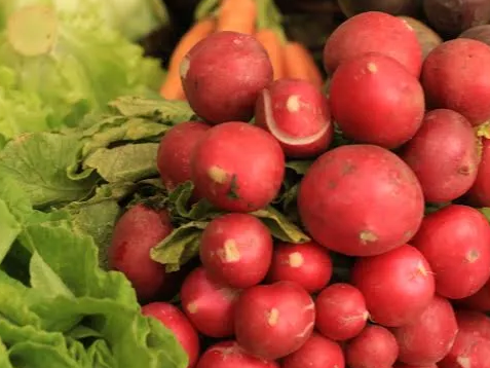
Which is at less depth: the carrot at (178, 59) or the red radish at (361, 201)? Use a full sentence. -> Between the carrot at (178, 59) and the red radish at (361, 201), the one more in the foreground is the red radish.
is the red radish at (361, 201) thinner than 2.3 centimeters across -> Nope.
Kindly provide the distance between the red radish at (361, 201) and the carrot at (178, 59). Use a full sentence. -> The real-world distance between the red radish at (361, 201) and the carrot at (178, 59) is approximately 250 millimeters.
